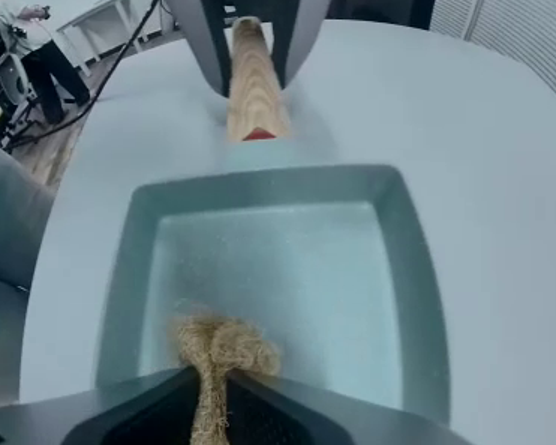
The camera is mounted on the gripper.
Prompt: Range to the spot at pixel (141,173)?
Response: Estimated at 6.8 inches.

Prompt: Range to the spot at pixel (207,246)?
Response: Estimated at 5.4 inches.

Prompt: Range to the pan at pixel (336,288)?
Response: Estimated at 5.0 inches.

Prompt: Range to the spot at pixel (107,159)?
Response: Estimated at 7.3 inches.

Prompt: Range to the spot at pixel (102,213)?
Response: Estimated at 6.0 inches.

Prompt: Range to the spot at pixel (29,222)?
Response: Estimated at 8.0 inches.

